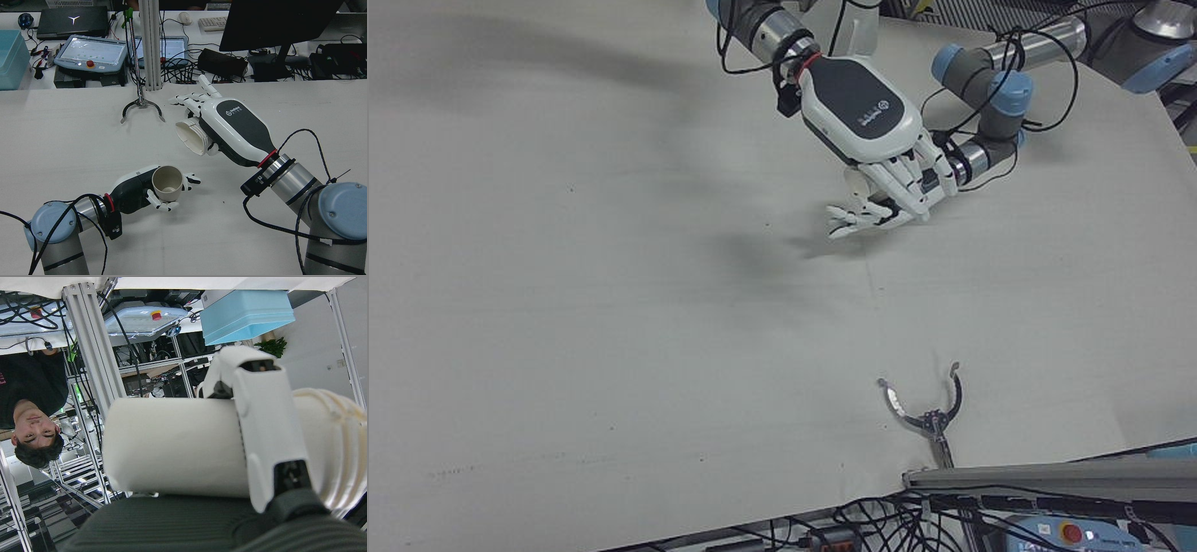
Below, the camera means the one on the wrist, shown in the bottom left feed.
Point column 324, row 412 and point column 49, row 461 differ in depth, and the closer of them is point column 324, row 412.
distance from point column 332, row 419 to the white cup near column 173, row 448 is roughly 0.061 meters
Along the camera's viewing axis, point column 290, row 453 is 0.078 meters out.
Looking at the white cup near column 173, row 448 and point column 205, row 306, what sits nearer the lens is the white cup near column 173, row 448.
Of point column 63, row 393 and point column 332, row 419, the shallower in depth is point column 332, row 419.
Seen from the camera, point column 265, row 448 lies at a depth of 0.080 meters.
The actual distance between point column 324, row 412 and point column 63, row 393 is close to 1.441 meters.
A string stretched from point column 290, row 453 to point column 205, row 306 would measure 1.052 meters.
